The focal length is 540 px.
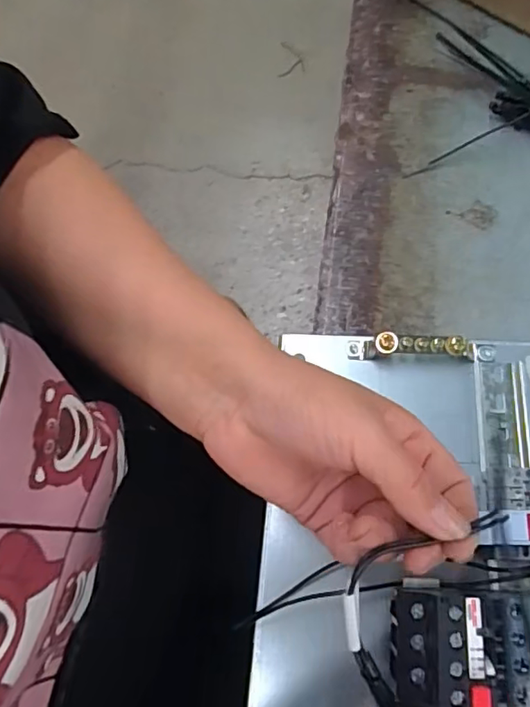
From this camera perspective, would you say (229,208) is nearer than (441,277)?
No

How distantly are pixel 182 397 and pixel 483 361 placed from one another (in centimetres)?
21.4

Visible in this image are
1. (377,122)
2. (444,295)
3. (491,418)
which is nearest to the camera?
(491,418)

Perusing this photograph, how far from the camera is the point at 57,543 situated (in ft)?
0.753

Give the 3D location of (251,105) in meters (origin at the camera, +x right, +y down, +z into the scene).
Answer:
(-0.024, -0.606, 1.296)

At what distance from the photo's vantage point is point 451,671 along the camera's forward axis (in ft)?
0.721

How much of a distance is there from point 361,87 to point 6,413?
423 mm

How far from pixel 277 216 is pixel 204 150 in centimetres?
23.7

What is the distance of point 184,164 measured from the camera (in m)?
1.243

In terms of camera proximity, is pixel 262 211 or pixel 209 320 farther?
pixel 262 211

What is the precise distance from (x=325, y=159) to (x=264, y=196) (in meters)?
0.169

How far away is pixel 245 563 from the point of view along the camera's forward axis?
366mm

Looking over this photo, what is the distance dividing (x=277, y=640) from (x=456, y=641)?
0.132 m

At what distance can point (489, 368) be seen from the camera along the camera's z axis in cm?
35.6

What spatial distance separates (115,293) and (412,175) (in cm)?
27.7

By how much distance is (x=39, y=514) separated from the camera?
0.216 metres

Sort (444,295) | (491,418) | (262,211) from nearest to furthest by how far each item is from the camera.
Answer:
(491,418) < (444,295) < (262,211)

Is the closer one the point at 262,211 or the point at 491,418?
the point at 491,418

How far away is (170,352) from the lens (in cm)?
26.6

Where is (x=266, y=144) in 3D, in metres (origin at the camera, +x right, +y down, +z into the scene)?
(0.010, -0.481, 1.221)

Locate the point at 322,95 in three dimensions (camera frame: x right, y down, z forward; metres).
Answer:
(0.145, -0.631, 1.269)

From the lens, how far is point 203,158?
1.234 metres

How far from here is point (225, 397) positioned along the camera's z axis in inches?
10.04
